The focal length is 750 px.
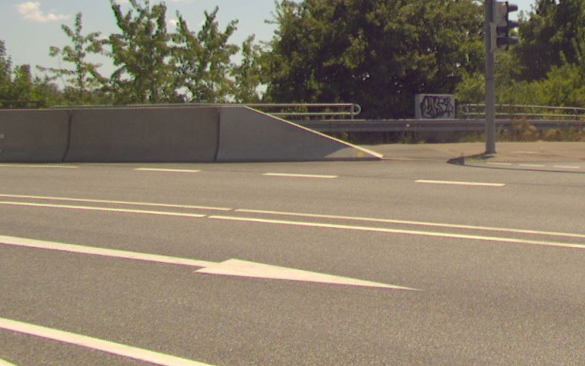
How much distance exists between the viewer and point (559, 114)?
24.6m

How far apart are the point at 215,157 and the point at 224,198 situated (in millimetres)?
5603

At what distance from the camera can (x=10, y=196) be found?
11844 millimetres

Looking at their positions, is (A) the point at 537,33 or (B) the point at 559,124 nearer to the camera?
(B) the point at 559,124

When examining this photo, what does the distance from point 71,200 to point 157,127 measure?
575 centimetres

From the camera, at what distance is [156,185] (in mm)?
12700

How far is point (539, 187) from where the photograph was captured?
10.8 meters

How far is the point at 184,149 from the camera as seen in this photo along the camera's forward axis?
54.1ft

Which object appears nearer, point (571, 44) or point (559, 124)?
point (559, 124)

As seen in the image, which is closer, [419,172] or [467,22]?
[419,172]

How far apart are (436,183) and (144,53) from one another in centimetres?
1272

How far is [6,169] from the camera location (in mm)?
16445

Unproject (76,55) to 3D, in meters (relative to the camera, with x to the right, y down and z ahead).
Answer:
(-6.26, -3.66, 22.74)

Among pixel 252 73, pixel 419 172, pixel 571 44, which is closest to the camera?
pixel 419 172

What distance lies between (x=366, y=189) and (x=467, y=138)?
33.0 feet

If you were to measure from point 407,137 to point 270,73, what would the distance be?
6014 millimetres

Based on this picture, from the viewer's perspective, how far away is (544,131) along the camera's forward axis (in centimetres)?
2184

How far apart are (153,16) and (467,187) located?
1302 centimetres

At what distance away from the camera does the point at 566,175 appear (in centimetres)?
1226

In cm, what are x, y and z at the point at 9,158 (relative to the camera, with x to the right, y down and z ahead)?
(-623, -59, 1782)

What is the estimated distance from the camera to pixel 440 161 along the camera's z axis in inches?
597

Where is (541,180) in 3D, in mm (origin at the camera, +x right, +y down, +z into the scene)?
(3952, -11, 11563)

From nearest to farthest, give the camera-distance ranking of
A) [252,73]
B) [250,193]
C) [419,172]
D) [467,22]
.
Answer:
[250,193], [419,172], [467,22], [252,73]
